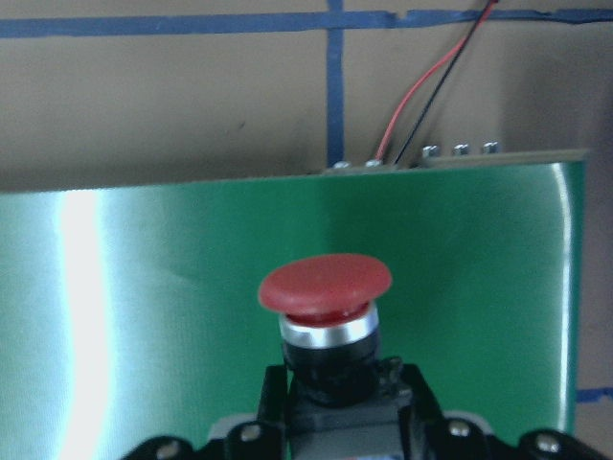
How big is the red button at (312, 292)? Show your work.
Actual span: about 4.4 cm
Opposite edges: (259, 300), (391, 281)
Apparent span = sqrt((391 - 259)^2 + (300 - 281)^2) = 133 px
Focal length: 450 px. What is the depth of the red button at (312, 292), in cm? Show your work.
Distance = focal length * actual span / apparent span = 450 * 4.4 / 133 = 14.9 cm
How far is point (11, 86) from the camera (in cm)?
25.3
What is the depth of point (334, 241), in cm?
20.3
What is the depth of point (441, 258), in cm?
20.7
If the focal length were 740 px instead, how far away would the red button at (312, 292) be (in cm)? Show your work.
Distance = focal length * actual span / apparent span = 740 * 4.4 / 133 = 24.5 cm
